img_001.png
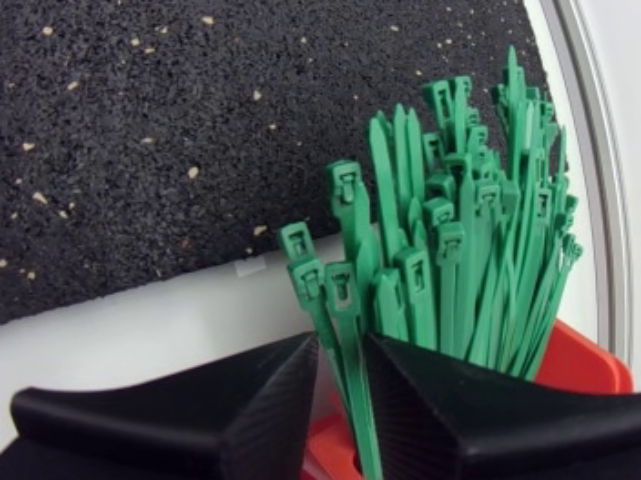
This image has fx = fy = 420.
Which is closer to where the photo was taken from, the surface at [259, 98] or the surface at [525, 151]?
The surface at [525, 151]
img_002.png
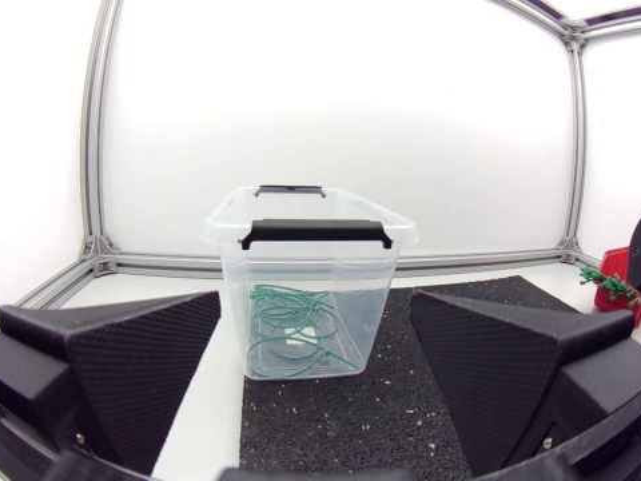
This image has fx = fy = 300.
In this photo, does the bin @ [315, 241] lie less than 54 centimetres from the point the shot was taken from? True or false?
True
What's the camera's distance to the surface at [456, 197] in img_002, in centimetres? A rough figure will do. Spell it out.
Sixty-seven centimetres
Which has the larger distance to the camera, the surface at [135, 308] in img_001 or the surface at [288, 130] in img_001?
The surface at [288, 130] in img_001
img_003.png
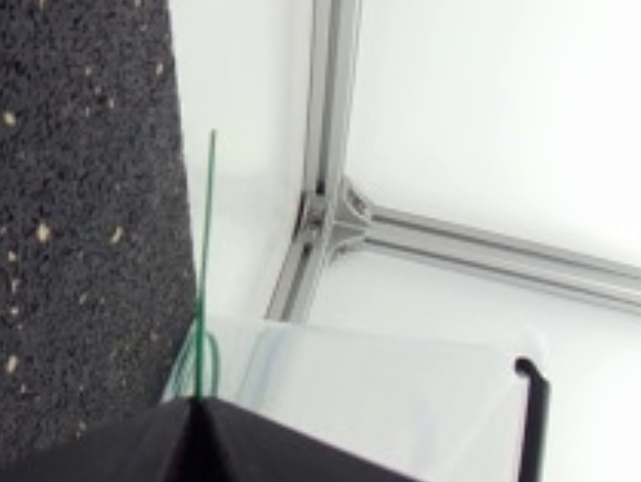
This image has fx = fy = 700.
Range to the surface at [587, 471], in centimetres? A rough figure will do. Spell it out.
Sixty-nine centimetres
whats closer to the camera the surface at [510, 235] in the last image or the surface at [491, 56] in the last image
The surface at [491, 56] in the last image
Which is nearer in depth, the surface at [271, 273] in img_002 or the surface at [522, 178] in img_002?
The surface at [271, 273] in img_002
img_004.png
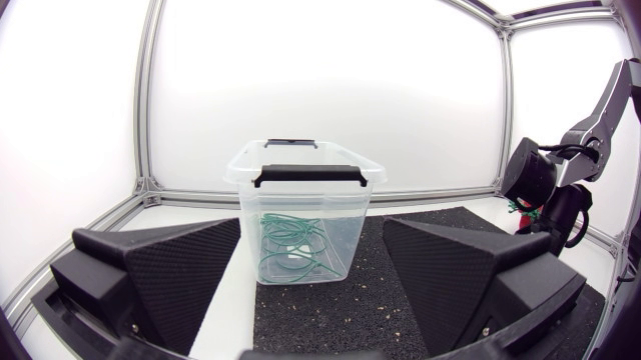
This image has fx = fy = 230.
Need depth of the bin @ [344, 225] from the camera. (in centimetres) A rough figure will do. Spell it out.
Twenty-eight centimetres
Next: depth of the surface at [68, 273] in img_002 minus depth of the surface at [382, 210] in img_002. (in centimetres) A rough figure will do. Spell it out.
Nine centimetres
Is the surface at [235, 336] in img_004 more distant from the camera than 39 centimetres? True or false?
False
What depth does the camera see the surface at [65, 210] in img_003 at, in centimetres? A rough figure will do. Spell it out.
Eighteen centimetres
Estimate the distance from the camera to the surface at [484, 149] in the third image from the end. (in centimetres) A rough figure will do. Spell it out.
Sixty-five centimetres
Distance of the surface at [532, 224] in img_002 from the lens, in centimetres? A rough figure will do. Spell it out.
Seventy-four centimetres
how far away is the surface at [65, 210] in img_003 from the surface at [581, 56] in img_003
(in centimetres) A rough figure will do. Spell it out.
Fifty-eight centimetres
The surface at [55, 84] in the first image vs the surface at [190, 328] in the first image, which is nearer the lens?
The surface at [55, 84] in the first image
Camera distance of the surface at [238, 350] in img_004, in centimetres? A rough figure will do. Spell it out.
Eighteen centimetres
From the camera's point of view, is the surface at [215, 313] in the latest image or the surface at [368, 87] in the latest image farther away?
The surface at [368, 87] in the latest image
